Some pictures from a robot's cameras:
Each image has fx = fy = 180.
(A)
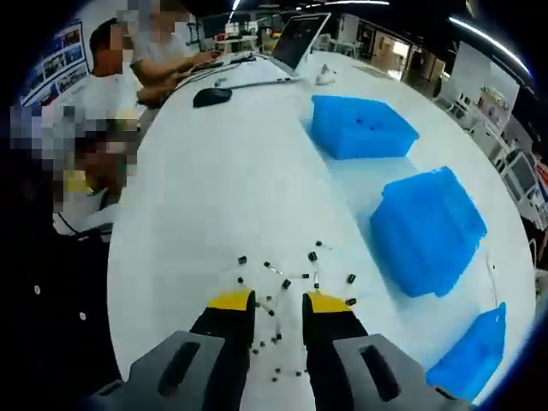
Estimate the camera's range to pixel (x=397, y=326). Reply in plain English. Depth: 12.1 centimetres.
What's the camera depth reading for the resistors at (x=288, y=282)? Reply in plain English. About 15.3 centimetres from the camera.
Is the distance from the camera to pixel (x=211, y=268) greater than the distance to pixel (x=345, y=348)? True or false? true
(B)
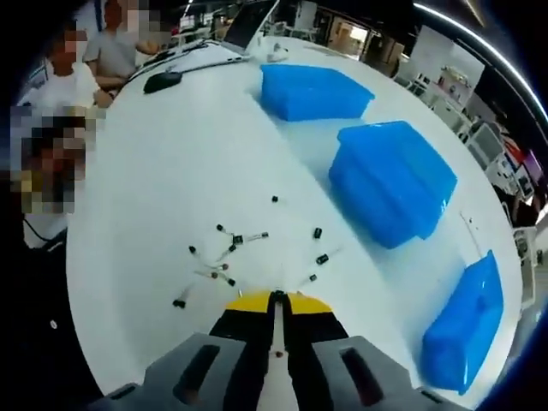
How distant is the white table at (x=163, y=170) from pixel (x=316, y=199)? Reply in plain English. I get 16.8 centimetres.
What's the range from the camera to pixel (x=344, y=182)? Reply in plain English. Approximately 17.0 centimetres.
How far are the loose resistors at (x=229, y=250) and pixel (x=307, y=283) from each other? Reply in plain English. About 6.7 centimetres.
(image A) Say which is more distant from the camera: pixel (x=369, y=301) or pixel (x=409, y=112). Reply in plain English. Pixel (x=409, y=112) is farther.
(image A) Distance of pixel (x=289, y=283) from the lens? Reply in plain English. Roughly 15.2 centimetres from the viewpoint.
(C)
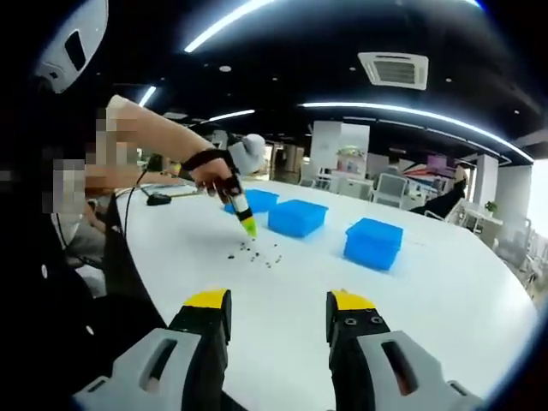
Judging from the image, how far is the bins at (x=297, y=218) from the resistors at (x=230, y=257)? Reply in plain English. ~18.7 centimetres
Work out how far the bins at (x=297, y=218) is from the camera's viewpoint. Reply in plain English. About 42.9 centimetres.
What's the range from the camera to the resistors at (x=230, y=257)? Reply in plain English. Looks like 31.4 centimetres.
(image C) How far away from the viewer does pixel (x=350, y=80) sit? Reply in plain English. 226.2 centimetres, roughly.
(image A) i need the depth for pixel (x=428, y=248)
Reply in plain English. Roughly 11.5 centimetres from the viewpoint.
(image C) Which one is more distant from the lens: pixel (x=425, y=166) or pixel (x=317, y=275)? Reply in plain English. Pixel (x=425, y=166) sits farther back.
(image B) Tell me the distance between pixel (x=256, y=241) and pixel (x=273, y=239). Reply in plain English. ~1.4 centimetres
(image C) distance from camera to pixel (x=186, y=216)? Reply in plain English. Pixel (x=186, y=216) sits about 48.3 centimetres away.
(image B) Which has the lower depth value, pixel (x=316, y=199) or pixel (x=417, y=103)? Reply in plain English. Pixel (x=316, y=199), by the look of it.
